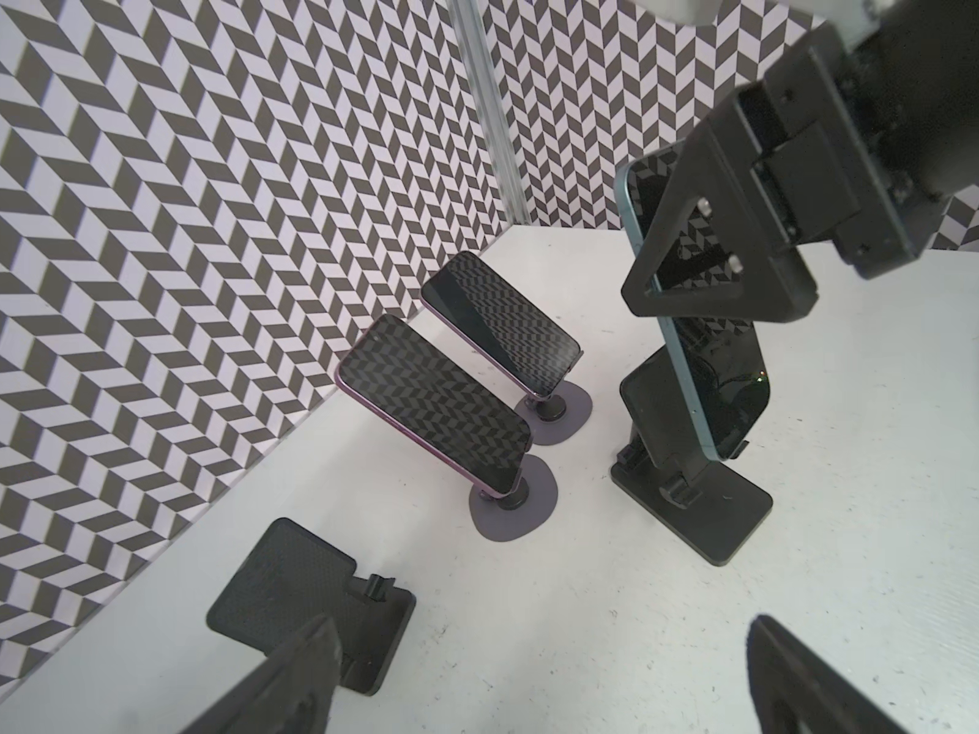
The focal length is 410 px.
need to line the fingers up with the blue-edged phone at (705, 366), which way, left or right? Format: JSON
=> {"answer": "right"}
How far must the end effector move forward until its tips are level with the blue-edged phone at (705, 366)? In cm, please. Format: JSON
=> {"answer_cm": 12.4}
